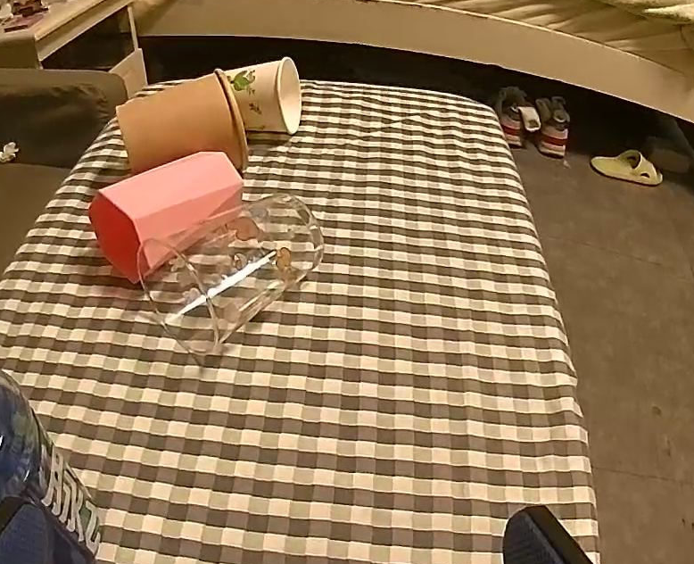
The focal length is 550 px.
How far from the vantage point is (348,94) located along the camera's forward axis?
56.6 cm

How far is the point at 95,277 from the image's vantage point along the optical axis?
35.4 cm

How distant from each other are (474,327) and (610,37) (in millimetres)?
1286

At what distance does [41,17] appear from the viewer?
96.9 cm

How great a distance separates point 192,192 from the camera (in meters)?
0.35

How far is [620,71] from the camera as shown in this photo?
1.28 metres

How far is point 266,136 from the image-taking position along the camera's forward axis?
1.623ft

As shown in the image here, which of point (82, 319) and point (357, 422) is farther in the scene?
point (82, 319)

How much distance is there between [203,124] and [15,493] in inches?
11.72

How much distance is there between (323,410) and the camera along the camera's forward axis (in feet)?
0.96

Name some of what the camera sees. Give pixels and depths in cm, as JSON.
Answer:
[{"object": "bench", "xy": [367, 462], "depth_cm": 27.3}]

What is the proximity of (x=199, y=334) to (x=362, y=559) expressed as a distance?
16.6cm

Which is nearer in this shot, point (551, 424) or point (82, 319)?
point (551, 424)

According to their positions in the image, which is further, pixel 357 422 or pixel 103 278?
pixel 103 278

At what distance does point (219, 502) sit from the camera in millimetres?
251

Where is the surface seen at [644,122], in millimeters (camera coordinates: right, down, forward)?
(1040, -572, 1661)

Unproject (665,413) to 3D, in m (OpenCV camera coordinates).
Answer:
(0.626, 0.231, 0.916)

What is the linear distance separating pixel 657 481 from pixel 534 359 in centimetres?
71.1
